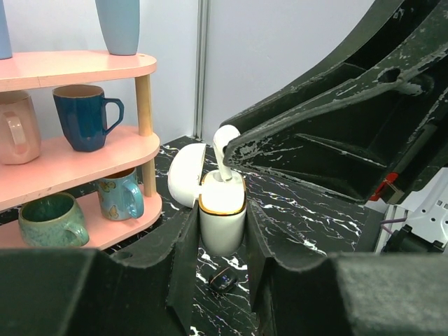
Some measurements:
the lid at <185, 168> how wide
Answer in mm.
I'd say 14 millimetres.
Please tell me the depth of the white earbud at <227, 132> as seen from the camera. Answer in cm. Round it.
It's roughly 14 centimetres from the lens.
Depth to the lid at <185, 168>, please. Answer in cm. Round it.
Roughly 12 centimetres from the viewpoint.
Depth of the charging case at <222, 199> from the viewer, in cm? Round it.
12 centimetres or so.
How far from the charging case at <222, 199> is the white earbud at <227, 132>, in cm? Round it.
~4 centimetres
